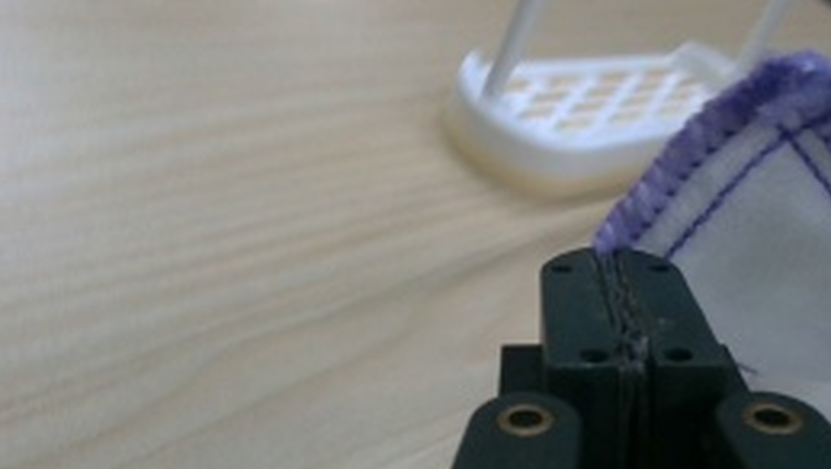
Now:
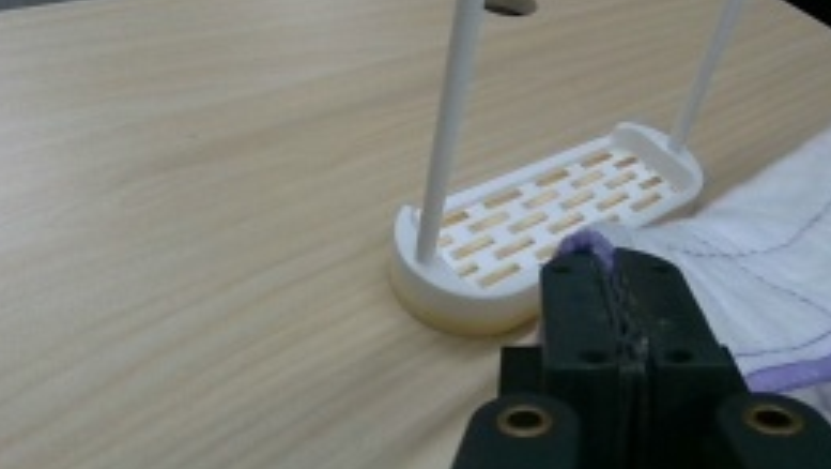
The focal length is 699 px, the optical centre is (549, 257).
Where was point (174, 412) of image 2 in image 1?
[202, 191]
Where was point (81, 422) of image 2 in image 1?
[98, 176]
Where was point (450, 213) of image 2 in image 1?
[516, 78]
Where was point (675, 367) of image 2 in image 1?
on the gripper
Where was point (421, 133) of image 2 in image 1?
[482, 17]
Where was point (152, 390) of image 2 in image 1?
[180, 165]
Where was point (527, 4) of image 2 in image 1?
out of view
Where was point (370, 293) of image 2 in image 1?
[421, 136]
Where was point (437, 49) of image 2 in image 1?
out of view
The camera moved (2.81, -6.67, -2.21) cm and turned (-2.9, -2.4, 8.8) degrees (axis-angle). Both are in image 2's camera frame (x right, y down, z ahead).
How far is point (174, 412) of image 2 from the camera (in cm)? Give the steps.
Same point in image 1: (202, 191)
Lens distortion: small
With the camera's turn undone = (202, 191) rotated by (2.9, 2.4, -8.8) degrees = (228, 208)
Shift in y = 208 − 412 = -204 px
Pixels from centre = 208 − 257 = -49 px
Depth = (focal length × move down − pixels from centre × move ahead) / shift = (699 × (-6.67) − (-49) × (-2.21)) / (-204) = (-4662.33 − 108.29) / (-204) = -4770.62 / (-204) = 23.4 cm
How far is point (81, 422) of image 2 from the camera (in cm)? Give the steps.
Same point in image 1: (98, 176)
Lens distortion: small
With the camera's turn undone = (98, 176) rotated by (2.9, 2.4, -8.8) degrees = (127, 209)
Shift in y = 209 − 422 = -213 px
Pixels from centre = 209 − 257 = -48 px
Depth = (focal length × move down − pixels from centre × move ahead) / shift = (699 × (-6.67) − (-48) × (-2.21)) / (-213) = (-4662.33 − 106.08) / (-213) = -4768.41 / (-213) = 22.4 cm
